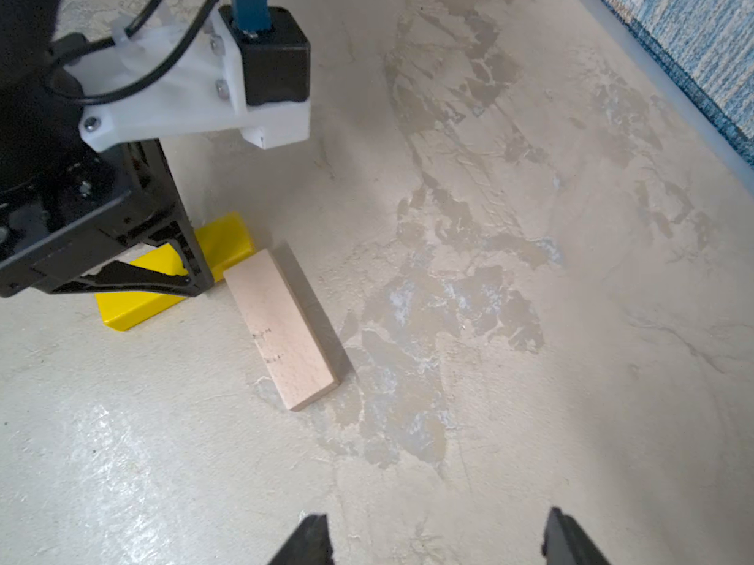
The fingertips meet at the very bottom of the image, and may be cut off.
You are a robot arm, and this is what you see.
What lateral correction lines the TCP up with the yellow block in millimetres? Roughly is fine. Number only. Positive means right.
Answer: -131
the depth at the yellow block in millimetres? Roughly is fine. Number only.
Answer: 250
